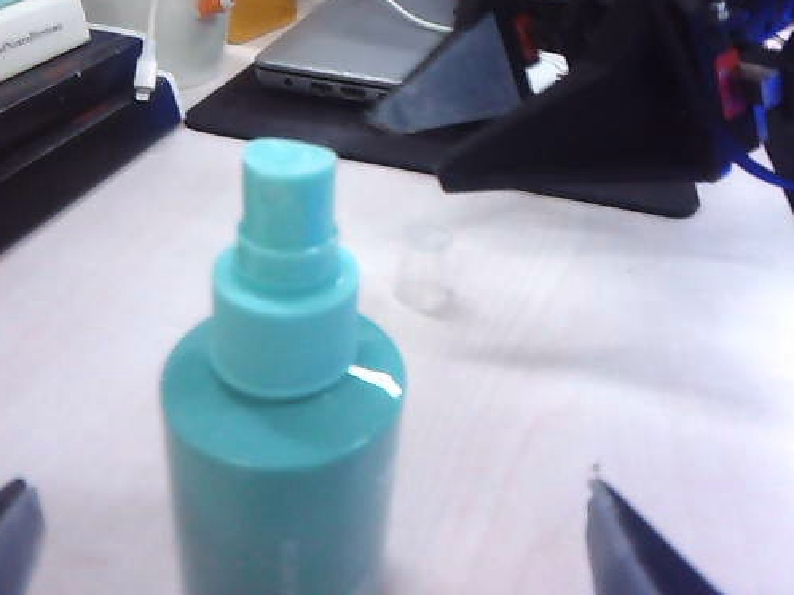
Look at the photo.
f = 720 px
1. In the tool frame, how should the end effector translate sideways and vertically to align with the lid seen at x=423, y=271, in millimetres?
Right by 26 mm, then down by 79 mm
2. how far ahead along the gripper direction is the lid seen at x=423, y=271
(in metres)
0.174 m
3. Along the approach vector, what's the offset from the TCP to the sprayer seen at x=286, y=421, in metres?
0.029 m
